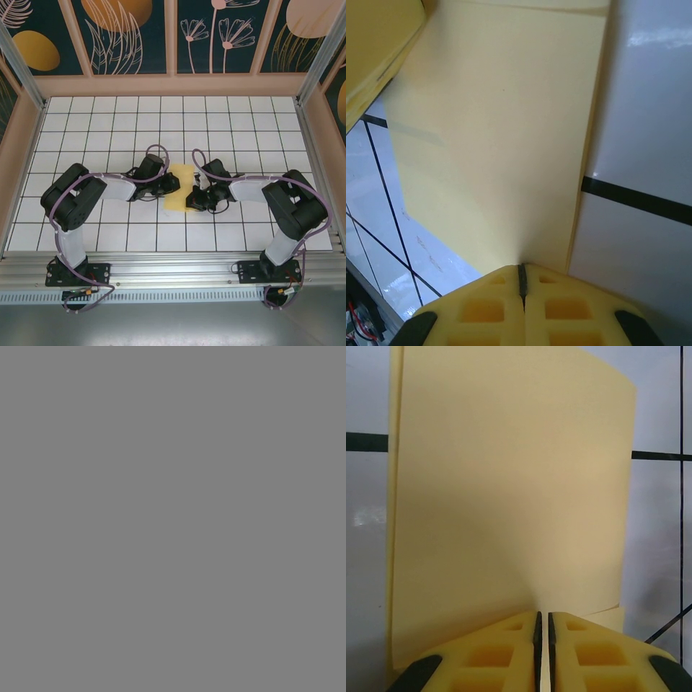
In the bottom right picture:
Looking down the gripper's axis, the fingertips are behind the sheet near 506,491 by 1.4 cm.
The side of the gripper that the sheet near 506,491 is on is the left.
